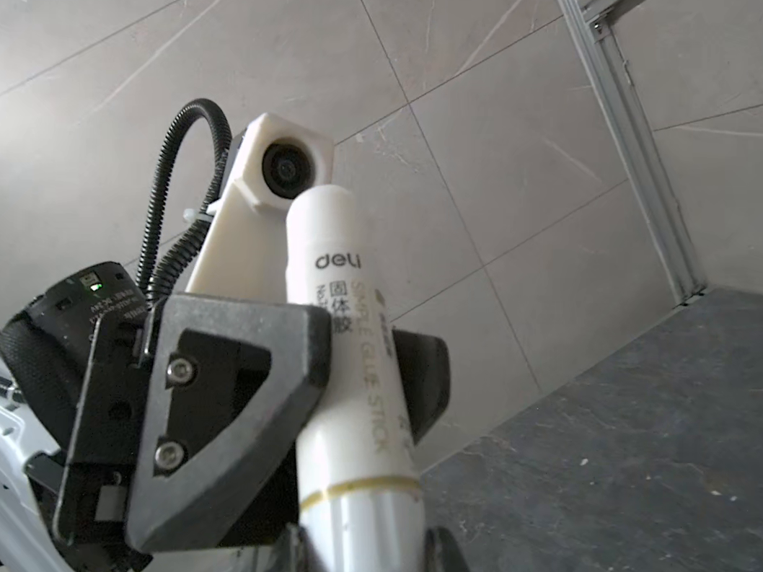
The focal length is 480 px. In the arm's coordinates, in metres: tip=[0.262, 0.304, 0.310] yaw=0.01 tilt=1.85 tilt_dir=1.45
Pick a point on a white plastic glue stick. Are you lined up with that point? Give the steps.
White plastic glue stick: pixel (355, 472)
Where the gripper would land if lowered vertically: (365, 549)
Error right in the image ~ 0.007 m (measured in the arm's xy plane; from this camera angle, the point appears left of the landing spot)
Error up in the image ~ -0.005 m (measured in the arm's xy plane; from this camera angle, the point appears above the landing spot)
Image right, in the arm's axes = (cos(yaw), sin(yaw)) = (cos(0.01), sin(0.01)) = (1.000, 0.010)
Image up, in the arm's axes = (-sin(yaw), cos(yaw)) = (-0.010, 1.000)
Move = error right * image right + error up * image up = 0.007 * (1.000, 0.010) + (-0.005) * (-0.010, 1.000) = (0.007, -0.005) m
New position = tip + move = (0.262, 0.304) + (0.007, -0.005) = (0.269, 0.299) m
Distance to move = sqrt(0.007**2 + (-0.005)**2) = 0.009 m
Lined up (within 0.02 m)? 0.009 < 0.02, so yes
